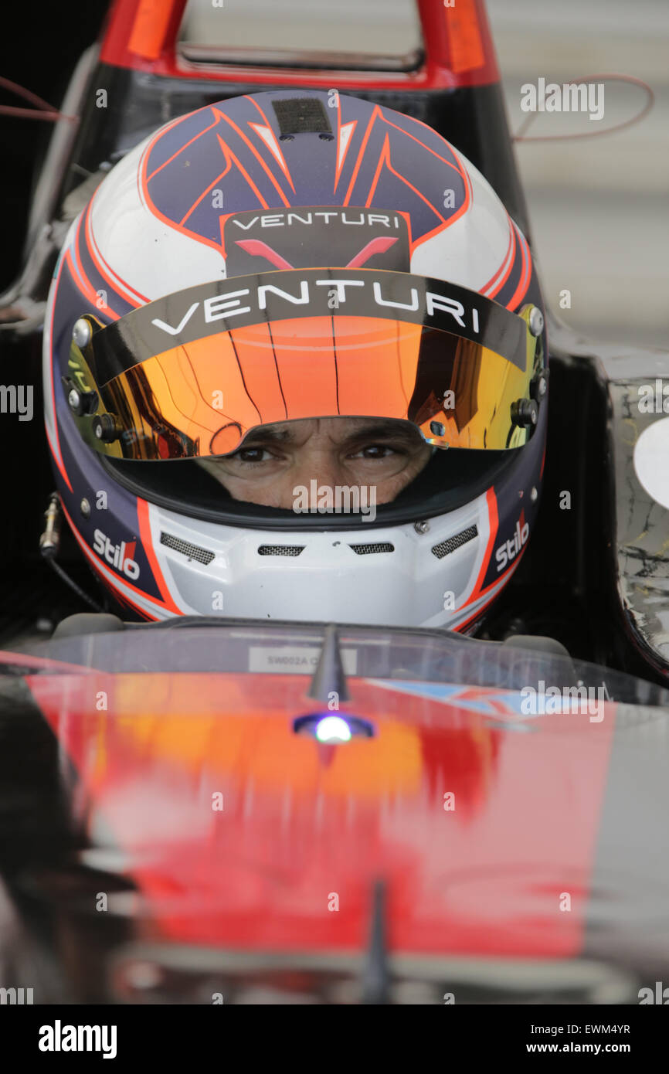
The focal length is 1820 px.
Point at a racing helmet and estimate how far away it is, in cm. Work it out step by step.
Pixel: (283, 338)
Opposite edges: (245, 98), (344, 622)
Apparent size = √((344 − 245)² + (622 − 98)²) = 533 px
Real size ≈ 27.5 cm
Distance = focal length × real size ÷ apparent size = 1820 × 27.5 ÷ 533 = 93.9 cm
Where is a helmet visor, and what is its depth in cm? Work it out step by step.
Pixel: (305, 363)
Opposite edges: (73, 376), (537, 354)
Apparent size = √((537 − 73)² + (376 − 354)²) = 465 px
Real size ≈ 23.1 cm
Distance = focal length × real size ÷ apparent size = 1820 × 23.1 ÷ 465 = 90.4 cm
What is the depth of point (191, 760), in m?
0.709
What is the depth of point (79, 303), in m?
0.972
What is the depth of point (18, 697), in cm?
76.2
